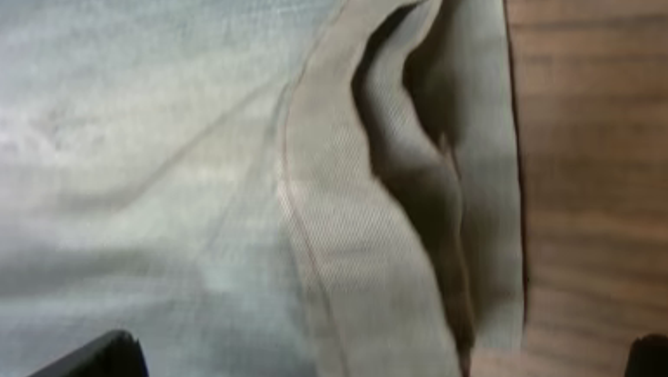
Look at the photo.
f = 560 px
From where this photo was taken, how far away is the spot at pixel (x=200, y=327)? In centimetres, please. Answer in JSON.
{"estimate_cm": 20.7}
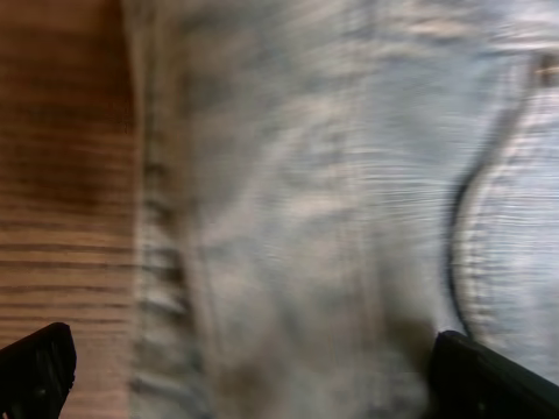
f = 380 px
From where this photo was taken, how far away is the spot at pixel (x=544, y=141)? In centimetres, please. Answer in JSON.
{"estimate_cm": 14.2}
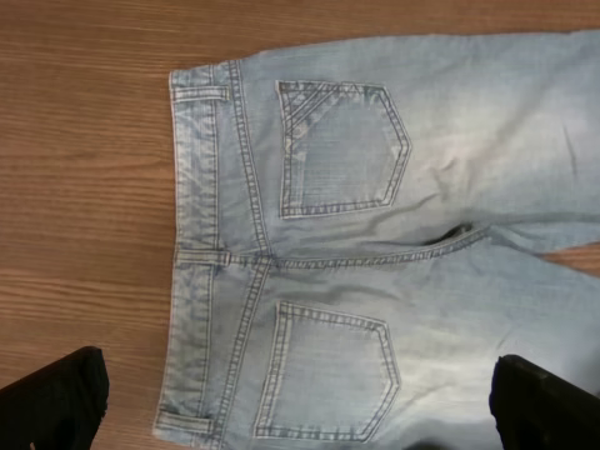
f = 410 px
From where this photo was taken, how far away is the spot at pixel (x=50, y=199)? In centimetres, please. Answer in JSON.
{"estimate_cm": 38.6}
